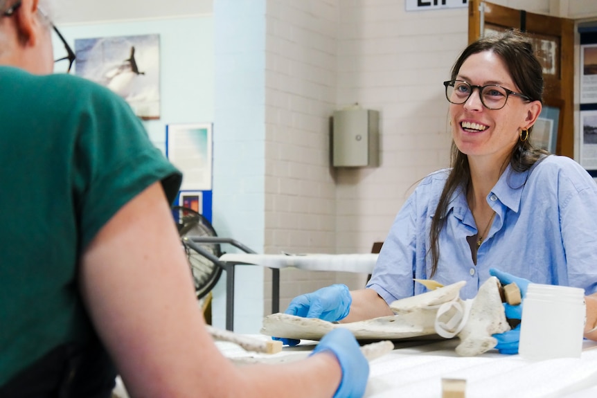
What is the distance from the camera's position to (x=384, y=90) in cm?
508

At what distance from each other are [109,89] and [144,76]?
615cm

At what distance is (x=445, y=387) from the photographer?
29.8 inches

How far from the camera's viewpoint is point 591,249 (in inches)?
59.5

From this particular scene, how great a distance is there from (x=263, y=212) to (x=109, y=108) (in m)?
3.91

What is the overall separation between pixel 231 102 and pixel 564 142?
2.20m

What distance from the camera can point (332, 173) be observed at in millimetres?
5176

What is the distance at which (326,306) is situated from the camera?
1524 mm

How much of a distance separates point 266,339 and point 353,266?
1.80 m

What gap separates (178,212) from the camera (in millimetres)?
5207

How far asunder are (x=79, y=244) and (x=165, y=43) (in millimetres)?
6170

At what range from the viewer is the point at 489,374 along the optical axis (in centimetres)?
99

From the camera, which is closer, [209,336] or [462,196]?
[209,336]

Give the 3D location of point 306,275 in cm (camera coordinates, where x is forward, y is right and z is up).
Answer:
(484, 5, -53)

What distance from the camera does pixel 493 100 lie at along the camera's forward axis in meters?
1.83

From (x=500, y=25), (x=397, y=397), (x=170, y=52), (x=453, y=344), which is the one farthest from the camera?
(x=170, y=52)

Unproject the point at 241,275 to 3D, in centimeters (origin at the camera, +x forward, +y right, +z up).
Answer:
(459, -37, -50)

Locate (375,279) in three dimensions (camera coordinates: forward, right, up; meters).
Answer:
(1.82, 0.20, -0.21)

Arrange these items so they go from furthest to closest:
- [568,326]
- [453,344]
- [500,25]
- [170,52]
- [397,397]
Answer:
[170,52], [500,25], [453,344], [568,326], [397,397]

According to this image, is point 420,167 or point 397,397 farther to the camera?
point 420,167

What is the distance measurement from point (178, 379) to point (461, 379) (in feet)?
1.11

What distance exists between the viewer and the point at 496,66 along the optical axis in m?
1.83

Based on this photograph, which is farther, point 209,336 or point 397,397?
point 397,397
